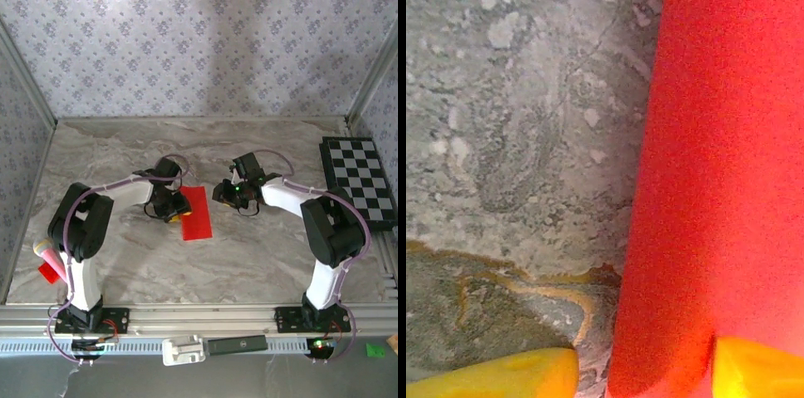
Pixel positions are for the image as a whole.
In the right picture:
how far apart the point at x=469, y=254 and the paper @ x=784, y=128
Best guess: 2.4 inches.
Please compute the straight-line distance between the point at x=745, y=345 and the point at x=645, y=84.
Around 2.1 inches, point to point.
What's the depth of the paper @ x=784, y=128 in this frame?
3.0 inches.
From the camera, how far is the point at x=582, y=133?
Somewhere near 2.7 inches.
